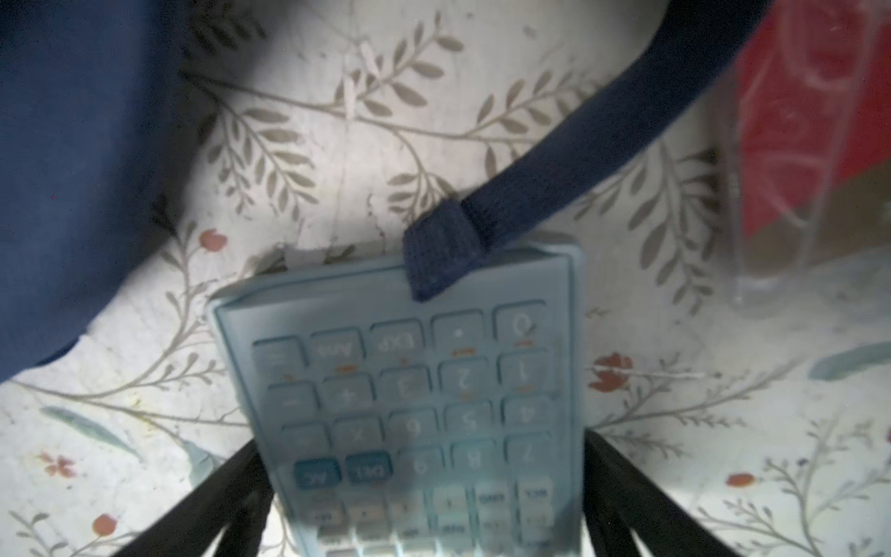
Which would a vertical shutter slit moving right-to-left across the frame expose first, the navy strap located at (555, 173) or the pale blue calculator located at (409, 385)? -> the navy strap
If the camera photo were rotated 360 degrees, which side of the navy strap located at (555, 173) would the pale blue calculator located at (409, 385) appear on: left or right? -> left
